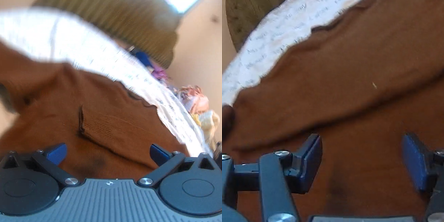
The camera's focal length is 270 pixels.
### Camera distance of point [260, 75]? Answer in cm. Leave out the unit.
48.5

### Give the depth of point [366, 184] relative to the camera. Answer in cm. Leave out the unit.
15.9

### Give the range difference of point [239, 42] relative to point [379, 34]. Answer in cm. Leave out the unit.
84.8

### Please give distance of point [400, 169] from point [366, 184]. Answer in cm. Leave out the unit.
2.3

### From point [362, 41], how far is point [379, 34]? Answer in cm. Leave out the unit.
2.4

### depth of point [400, 169]
Answer in cm. Leave out the unit.
14.8

